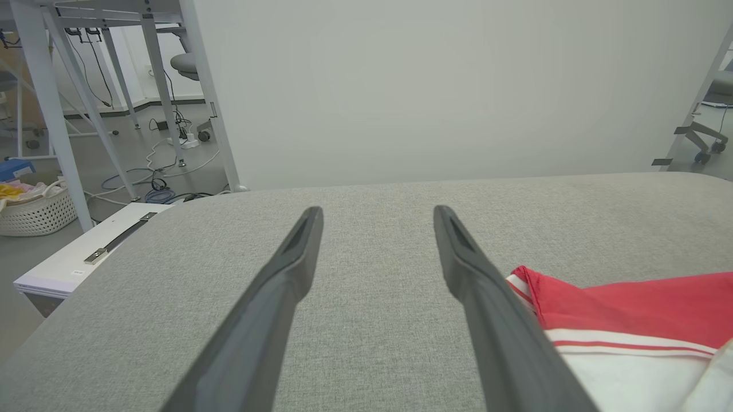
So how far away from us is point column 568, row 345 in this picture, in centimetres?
20.2 cm.
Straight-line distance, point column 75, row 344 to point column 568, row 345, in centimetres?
41.8 cm.
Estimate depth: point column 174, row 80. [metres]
2.455 m.
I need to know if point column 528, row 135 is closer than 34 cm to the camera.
No.
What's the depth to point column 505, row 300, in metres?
0.067 m.
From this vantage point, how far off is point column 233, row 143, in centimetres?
67.9 cm.
